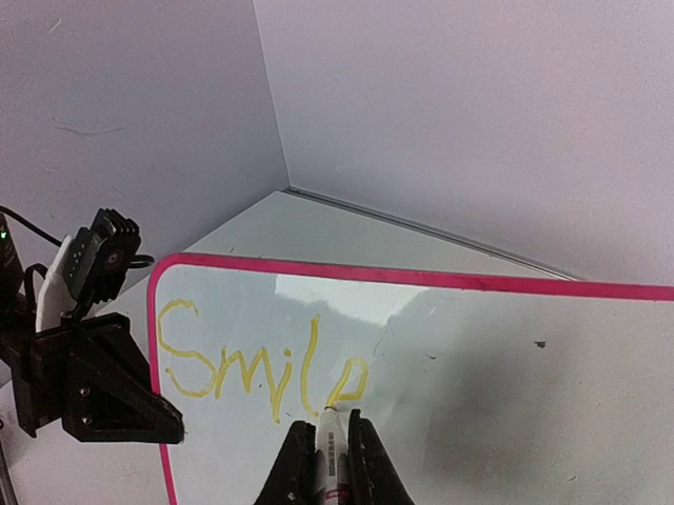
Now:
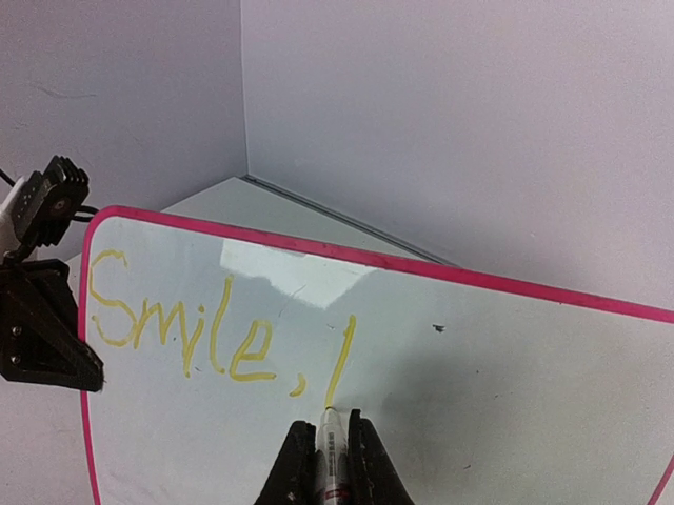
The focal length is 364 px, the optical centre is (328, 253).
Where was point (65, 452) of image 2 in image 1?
[139, 493]
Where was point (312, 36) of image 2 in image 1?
[335, 38]
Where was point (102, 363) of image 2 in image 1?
[181, 414]
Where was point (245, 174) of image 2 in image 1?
[287, 186]
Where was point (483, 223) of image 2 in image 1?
[539, 208]
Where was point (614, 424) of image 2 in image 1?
out of view
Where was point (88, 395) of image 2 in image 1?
[169, 447]
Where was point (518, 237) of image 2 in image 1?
[576, 218]
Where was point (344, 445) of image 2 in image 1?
on the gripper
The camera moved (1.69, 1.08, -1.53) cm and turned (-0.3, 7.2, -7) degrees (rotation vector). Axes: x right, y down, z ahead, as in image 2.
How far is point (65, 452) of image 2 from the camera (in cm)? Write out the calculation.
In image 1: (139, 493)
Lens distortion: too large to triangulate
Estimated depth ~ 27.7 cm
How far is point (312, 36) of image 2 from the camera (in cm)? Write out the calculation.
In image 1: (335, 38)
Lens distortion: too large to triangulate
Estimated depth ~ 56.2 cm
